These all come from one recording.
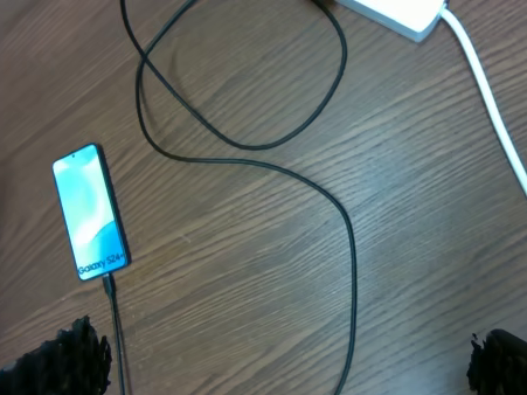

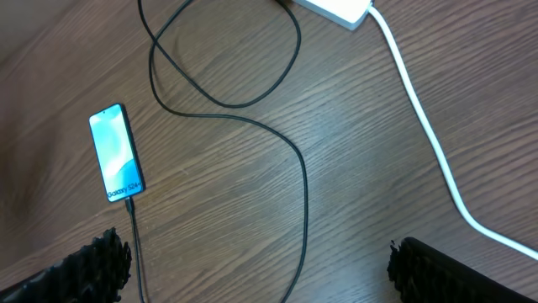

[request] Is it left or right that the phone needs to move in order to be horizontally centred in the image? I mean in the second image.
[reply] Right
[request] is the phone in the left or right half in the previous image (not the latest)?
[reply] Left
